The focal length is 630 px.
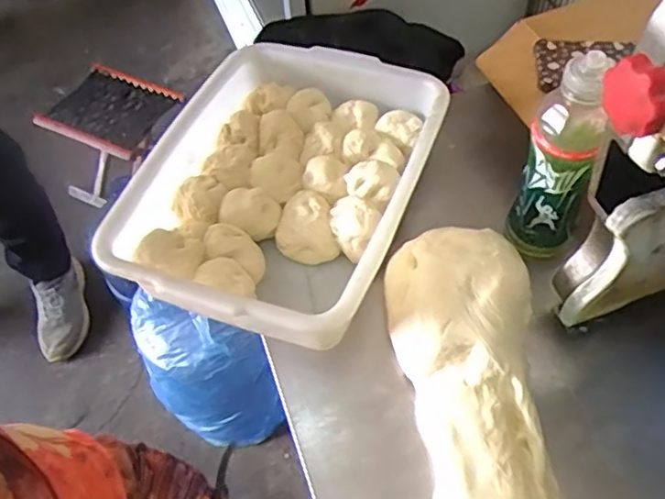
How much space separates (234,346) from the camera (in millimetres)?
1084

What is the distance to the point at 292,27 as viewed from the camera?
1229 mm

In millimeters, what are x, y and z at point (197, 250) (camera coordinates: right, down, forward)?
(-135, 1, 627)

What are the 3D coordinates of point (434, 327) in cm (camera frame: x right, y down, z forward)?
(9.1, 6.9, 55.8)

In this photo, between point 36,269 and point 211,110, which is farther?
point 36,269

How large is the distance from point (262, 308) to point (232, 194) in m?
0.192

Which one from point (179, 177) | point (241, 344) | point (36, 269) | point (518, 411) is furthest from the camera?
point (36, 269)

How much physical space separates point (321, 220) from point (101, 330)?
105.1cm

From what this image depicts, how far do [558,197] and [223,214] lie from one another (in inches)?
13.32

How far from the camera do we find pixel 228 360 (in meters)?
1.088

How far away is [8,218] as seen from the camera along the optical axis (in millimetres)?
1171

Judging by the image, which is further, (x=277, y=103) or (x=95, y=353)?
(x=95, y=353)

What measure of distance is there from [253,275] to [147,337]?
543mm

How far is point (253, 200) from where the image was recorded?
0.669 meters

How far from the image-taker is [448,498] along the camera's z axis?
493mm

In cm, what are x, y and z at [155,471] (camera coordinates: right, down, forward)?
(-9.9, 12.3, 35.0)

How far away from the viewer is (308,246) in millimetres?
663

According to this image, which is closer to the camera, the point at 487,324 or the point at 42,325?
the point at 487,324

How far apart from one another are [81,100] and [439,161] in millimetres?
1205

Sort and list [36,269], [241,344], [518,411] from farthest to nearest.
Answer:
[36,269] → [241,344] → [518,411]

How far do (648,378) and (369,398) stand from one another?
26.8 cm

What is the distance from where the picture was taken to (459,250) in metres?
0.587

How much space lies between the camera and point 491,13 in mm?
1469
